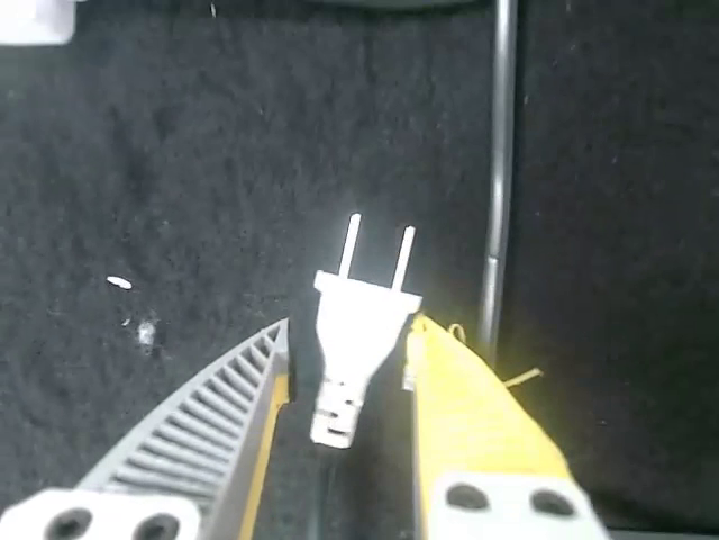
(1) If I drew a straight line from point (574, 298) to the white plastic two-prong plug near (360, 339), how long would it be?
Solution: 0.051 meters
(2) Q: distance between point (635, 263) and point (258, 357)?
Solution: 0.086 meters
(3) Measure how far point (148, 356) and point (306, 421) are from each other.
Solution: 0.046 meters
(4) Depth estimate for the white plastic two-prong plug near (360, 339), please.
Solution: 0.112 meters
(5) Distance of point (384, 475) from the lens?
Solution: 0.133 meters
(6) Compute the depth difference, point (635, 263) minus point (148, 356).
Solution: -0.024 meters
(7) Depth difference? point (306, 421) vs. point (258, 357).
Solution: 0.026 meters
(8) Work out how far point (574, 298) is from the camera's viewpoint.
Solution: 0.118 meters
